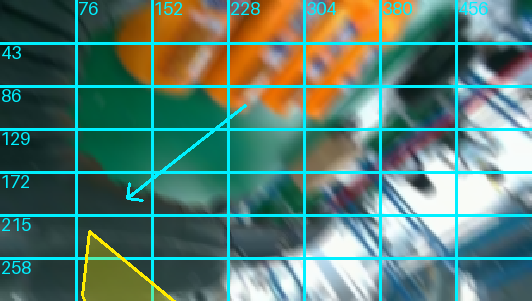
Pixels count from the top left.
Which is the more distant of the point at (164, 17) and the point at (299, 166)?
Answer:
the point at (299, 166)
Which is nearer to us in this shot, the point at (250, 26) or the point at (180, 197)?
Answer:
the point at (250, 26)
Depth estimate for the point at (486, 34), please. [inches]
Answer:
about 41.0 inches
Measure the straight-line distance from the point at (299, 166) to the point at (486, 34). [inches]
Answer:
about 35.3 inches
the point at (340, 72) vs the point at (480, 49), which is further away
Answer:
the point at (480, 49)
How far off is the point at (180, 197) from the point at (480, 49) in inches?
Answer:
about 40.2 inches
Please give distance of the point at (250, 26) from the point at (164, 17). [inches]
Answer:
about 4.3 inches
